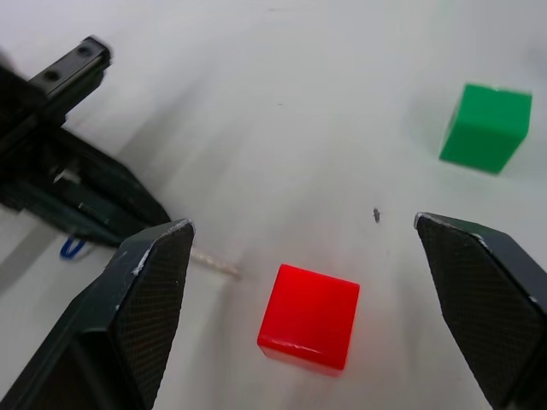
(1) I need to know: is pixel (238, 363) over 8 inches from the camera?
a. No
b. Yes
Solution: a
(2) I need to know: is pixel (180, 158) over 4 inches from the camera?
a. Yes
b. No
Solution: a
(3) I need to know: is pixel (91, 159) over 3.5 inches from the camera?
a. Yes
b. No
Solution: a
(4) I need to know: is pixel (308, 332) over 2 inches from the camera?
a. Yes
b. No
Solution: a
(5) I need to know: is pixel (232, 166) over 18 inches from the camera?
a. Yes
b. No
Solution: b
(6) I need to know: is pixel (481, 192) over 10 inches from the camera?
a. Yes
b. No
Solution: b
